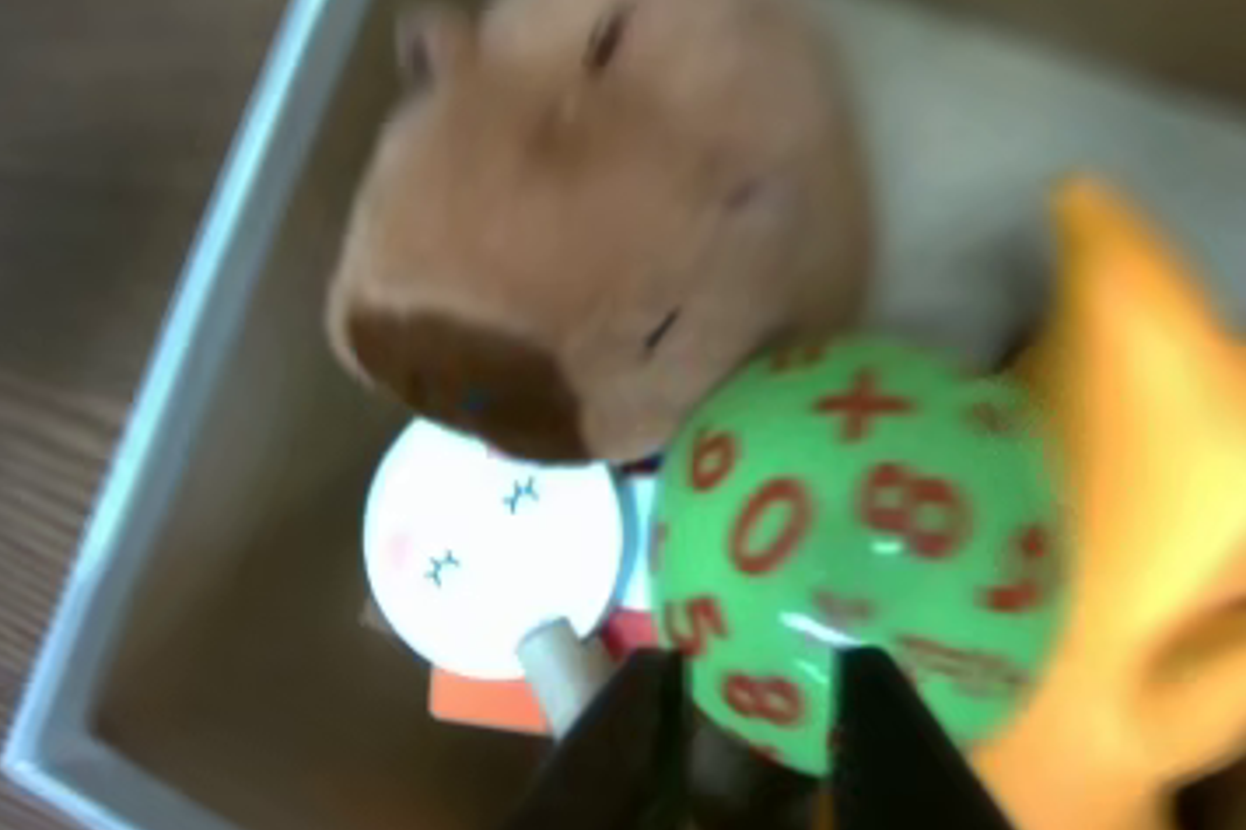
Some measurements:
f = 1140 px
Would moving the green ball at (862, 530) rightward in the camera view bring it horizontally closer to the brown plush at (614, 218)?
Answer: No.
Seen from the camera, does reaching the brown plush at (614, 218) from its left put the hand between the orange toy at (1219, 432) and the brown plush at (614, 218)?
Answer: No.
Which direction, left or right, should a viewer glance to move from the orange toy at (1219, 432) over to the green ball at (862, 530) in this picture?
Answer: Left.
